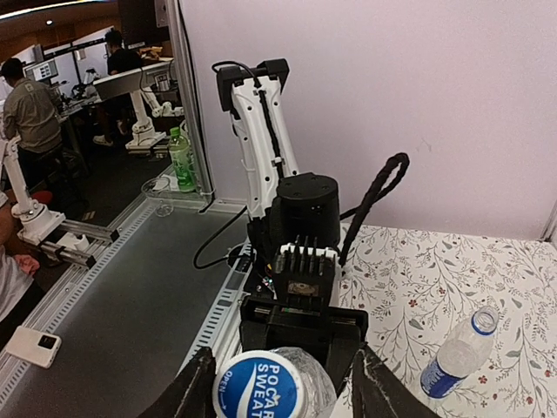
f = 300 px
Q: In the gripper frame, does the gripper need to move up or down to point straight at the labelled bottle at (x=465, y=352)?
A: down
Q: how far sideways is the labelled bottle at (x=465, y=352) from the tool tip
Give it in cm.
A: right: 20.0 cm
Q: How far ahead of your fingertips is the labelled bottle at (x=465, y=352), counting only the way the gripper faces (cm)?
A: 9.7 cm
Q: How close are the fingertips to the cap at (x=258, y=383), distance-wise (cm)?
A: 1.6 cm
